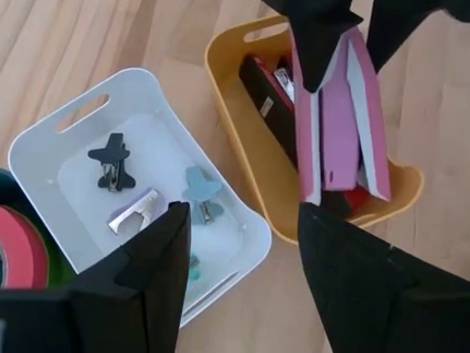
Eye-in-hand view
- left or right from the gripper to the dark red stapler located at (x=264, y=89): right
- the pink stapler located at (x=344, y=113) separation from fingertips (inches): 8.1
- the dark red stapler located at (x=264, y=89) depth along approach from fingertips (inches): 10.5
